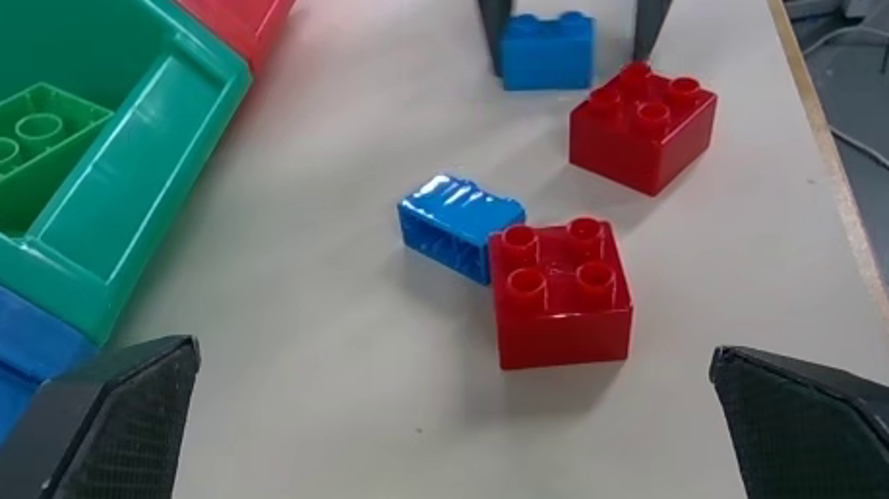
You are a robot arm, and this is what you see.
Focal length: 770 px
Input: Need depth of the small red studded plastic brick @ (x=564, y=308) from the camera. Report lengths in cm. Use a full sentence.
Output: The small red studded plastic brick @ (x=564, y=308) sits 18.2 centimetres from the camera.
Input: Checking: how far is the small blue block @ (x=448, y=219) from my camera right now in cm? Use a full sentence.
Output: Seen from the camera, the small blue block @ (x=448, y=219) lies at a depth of 21.6 centimetres.
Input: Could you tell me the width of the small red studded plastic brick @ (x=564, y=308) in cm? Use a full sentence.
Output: Side to side, the width of the small red studded plastic brick @ (x=564, y=308) is about 3.1 centimetres.
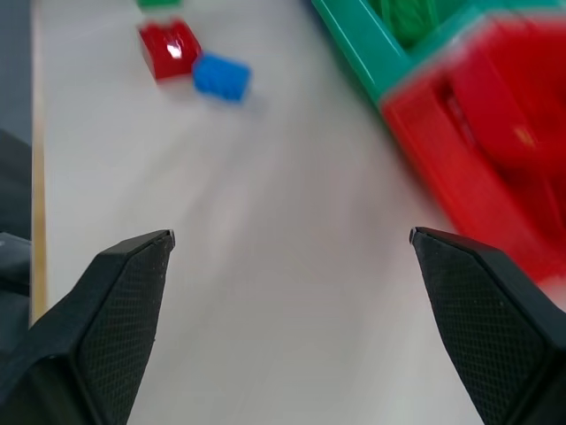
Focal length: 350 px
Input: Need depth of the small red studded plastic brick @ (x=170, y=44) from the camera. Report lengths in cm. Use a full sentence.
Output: The small red studded plastic brick @ (x=170, y=44) sits 21.7 centimetres from the camera.
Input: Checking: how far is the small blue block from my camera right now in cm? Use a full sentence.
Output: Seen from the camera, the small blue block lies at a depth of 21.5 centimetres.
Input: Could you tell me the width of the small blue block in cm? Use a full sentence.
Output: Side to side, the width of the small blue block is about 3.4 centimetres.
